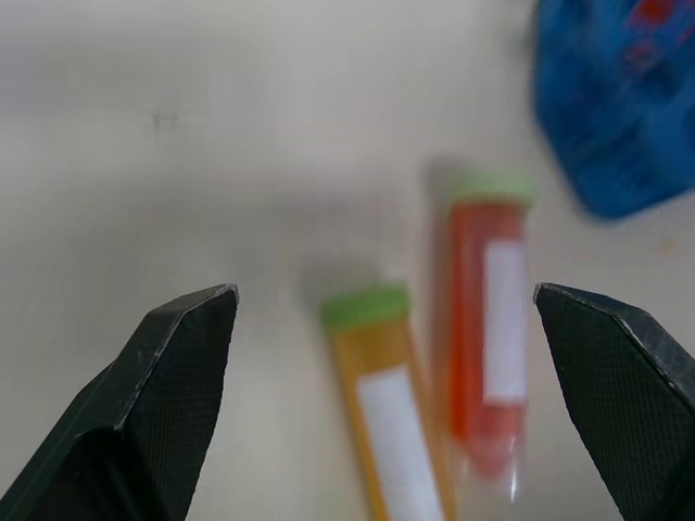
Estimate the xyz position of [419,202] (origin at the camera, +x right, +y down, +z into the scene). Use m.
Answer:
(0.031, -0.027, 0.186)

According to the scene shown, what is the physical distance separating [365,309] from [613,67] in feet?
0.48

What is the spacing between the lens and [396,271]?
7.02 inches

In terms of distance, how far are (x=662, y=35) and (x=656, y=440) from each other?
0.19 m

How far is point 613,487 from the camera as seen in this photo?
7.3 cm

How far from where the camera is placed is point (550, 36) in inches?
8.30

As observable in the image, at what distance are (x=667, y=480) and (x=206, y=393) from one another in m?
0.07

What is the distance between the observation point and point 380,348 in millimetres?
150

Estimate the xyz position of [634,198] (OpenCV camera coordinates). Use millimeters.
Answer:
(133, -31, 196)

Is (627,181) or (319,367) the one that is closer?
(319,367)

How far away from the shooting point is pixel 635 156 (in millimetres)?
179

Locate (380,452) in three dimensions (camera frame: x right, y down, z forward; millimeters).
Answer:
(11, 65, 147)

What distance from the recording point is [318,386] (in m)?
0.16

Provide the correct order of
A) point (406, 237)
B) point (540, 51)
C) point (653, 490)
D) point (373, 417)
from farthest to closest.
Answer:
point (540, 51) > point (406, 237) > point (373, 417) > point (653, 490)

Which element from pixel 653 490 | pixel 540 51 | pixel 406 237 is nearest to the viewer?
pixel 653 490

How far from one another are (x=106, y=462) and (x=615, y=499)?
8.1cm

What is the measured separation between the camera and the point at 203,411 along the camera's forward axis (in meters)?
0.08

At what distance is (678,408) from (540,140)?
0.18 meters

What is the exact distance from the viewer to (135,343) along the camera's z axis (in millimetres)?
68

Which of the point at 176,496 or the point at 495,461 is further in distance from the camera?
the point at 495,461

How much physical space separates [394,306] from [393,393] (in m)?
0.03

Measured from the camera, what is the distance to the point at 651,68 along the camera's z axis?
6.97 inches

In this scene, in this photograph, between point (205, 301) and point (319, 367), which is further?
point (319, 367)
